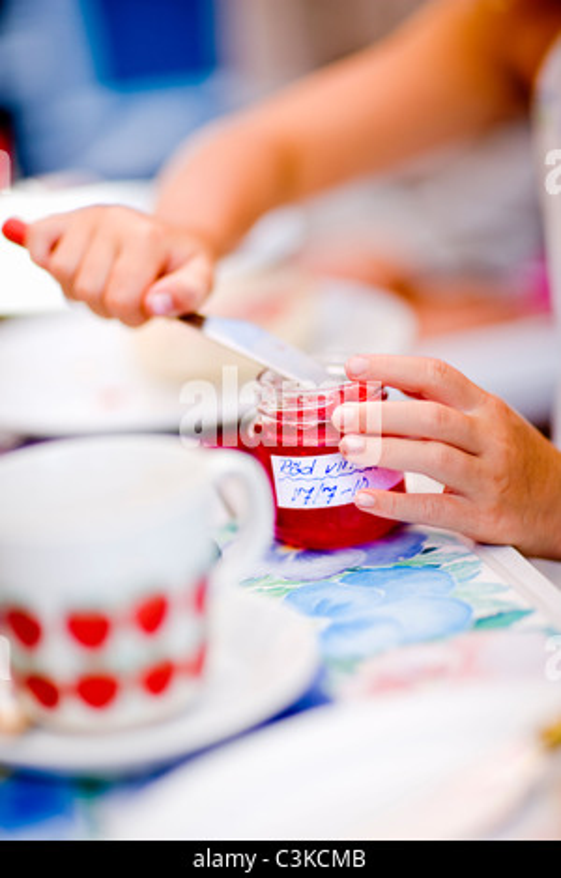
the jam jar seen at (x=316, y=464) real width (millimeters): 54
the jam jar seen at (x=316, y=464) distance to camera (millimeters): 653
